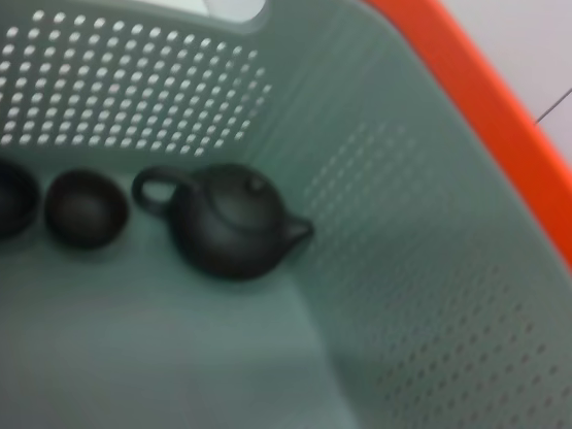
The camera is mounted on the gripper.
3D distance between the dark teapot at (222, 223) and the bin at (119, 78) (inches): 4.0
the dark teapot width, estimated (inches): 3.3
